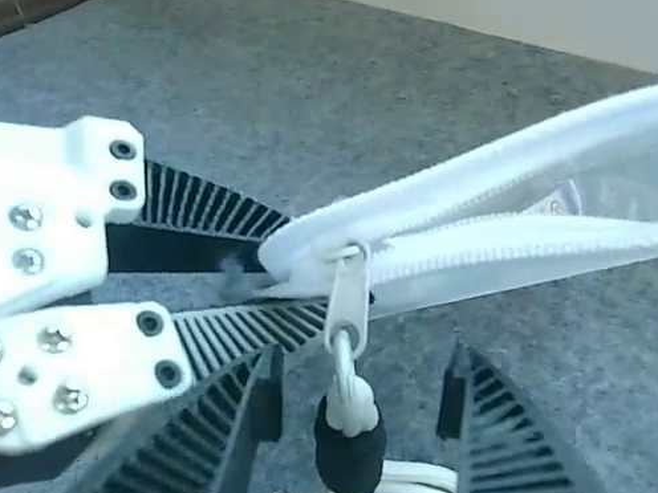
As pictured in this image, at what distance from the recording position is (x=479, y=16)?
0.497 metres

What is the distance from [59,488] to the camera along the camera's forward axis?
245mm

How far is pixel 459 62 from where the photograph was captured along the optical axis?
1.534ft

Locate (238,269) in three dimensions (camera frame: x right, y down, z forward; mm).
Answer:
(-25, 7, 167)

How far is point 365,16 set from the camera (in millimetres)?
545

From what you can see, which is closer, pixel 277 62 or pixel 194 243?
pixel 194 243

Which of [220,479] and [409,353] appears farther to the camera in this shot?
[409,353]

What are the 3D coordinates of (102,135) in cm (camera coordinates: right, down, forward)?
(-5.0, -2.5, 13.3)

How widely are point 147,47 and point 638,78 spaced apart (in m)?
0.404

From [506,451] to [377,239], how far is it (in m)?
0.069

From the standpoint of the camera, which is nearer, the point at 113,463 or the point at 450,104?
the point at 113,463

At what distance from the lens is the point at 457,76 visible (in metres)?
0.454

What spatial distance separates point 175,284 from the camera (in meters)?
0.321

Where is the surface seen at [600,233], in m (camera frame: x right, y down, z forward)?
(0.064, -0.003, 0.142)

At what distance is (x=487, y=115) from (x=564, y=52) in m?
0.107

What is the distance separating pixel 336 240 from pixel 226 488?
7.4 cm

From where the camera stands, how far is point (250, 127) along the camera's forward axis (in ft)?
1.407

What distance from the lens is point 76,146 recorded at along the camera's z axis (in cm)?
13.1

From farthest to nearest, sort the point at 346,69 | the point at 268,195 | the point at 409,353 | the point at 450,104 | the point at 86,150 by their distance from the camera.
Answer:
the point at 346,69, the point at 450,104, the point at 268,195, the point at 409,353, the point at 86,150

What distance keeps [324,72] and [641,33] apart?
23.0 cm

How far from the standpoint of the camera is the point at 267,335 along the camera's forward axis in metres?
0.151

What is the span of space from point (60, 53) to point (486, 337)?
1.547 feet

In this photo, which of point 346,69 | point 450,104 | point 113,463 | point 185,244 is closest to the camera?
point 113,463
